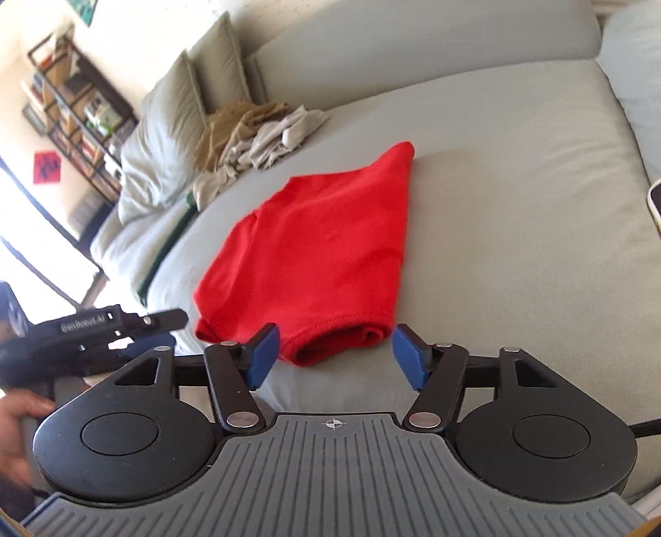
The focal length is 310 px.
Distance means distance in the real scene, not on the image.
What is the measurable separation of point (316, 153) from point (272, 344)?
0.464m

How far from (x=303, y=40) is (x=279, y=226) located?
617 mm

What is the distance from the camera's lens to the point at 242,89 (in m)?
0.781

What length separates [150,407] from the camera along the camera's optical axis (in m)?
0.055

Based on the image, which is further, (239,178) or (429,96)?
(239,178)

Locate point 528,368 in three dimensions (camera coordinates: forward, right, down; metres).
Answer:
(0.076, 0.057, 0.032)

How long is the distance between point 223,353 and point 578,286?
0.212m

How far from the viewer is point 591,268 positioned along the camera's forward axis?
0.532 feet

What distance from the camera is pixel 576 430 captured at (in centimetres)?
4.4

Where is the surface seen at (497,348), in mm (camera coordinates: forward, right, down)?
(168, 99, 53)

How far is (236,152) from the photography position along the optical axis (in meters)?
0.684

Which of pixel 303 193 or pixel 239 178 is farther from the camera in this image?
pixel 239 178

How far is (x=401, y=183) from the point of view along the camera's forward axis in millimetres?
297

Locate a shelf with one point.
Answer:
[79,103]

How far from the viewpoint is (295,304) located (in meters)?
0.248

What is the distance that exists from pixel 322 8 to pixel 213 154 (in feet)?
1.687

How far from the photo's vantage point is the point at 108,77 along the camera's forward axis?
1.208 metres

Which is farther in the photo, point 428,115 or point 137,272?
point 137,272
